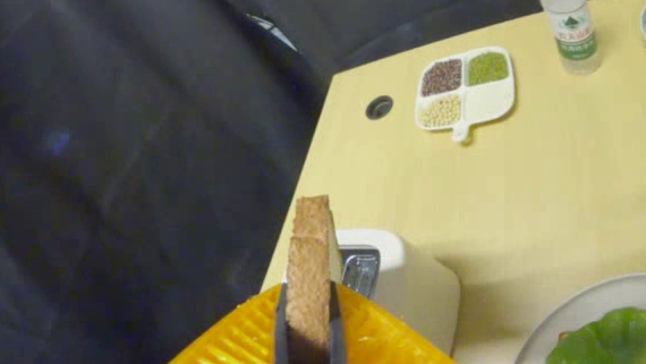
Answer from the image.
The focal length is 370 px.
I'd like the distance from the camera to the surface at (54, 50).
55.3 cm
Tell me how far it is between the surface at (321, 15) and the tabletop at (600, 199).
73.7 cm
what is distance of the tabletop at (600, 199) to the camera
33.5 cm
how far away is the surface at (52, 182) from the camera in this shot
58.0 cm
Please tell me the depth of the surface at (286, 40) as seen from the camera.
86.7 cm
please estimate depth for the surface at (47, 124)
56.4 cm
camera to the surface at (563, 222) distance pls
35.4 cm
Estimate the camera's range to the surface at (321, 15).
79.6 cm
